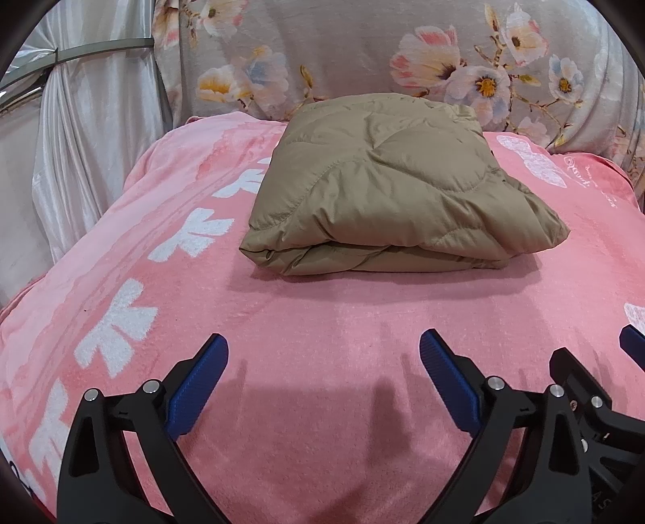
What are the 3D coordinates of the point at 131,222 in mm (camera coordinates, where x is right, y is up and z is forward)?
(-341, 68, 343)

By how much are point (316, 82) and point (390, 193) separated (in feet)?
1.894

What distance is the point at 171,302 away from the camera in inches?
7.50

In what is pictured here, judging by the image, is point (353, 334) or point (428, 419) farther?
point (353, 334)

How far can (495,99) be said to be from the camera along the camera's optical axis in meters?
0.440

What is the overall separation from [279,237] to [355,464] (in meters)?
0.147

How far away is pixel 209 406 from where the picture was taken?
121 millimetres

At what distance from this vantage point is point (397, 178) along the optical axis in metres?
0.149

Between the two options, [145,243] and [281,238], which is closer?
[281,238]

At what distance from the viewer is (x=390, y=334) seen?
0.154 meters

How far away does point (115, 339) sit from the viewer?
156 millimetres

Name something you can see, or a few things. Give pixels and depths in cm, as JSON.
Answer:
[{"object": "pink blanket", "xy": [322, 322], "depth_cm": 16.8}, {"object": "folded tan quilted jacket", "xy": [395, 181], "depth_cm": 14.8}, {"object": "floral backrest", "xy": [342, 60], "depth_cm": 45.9}]

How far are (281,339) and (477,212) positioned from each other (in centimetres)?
15.4

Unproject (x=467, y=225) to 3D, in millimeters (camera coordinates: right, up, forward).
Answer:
(93, 23, 140)

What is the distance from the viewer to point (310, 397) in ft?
0.416

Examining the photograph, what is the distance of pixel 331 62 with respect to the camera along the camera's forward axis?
469 millimetres

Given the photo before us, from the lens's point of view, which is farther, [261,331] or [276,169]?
[276,169]

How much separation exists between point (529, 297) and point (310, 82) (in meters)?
0.663
